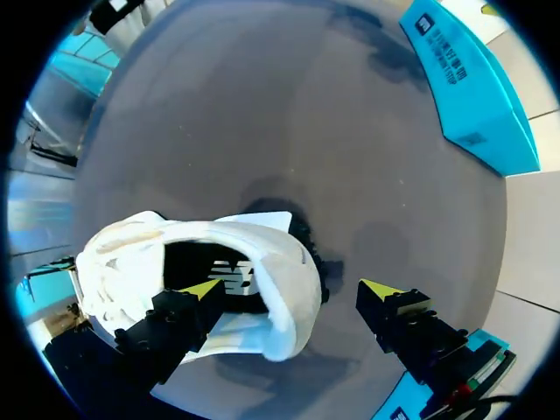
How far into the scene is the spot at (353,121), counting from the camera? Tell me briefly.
Looks like 183 millimetres.

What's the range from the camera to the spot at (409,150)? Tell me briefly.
It's roughly 189 millimetres from the lens.

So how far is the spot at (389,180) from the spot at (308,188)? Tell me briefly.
Looks like 96 millimetres.

